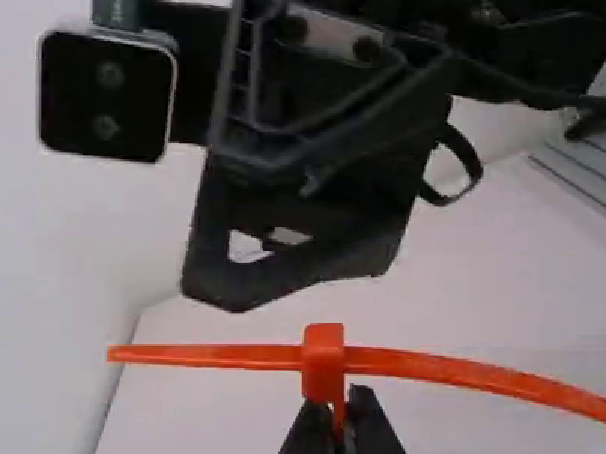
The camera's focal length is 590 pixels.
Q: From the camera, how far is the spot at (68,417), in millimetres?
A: approximately 708 mm
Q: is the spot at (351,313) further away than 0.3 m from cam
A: yes
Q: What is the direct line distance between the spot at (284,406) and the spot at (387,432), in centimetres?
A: approximately 57.5 cm
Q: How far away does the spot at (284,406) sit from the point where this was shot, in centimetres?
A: approximately 62.8 cm
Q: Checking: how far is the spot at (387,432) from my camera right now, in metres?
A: approximately 0.078 m
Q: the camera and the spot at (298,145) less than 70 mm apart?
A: no
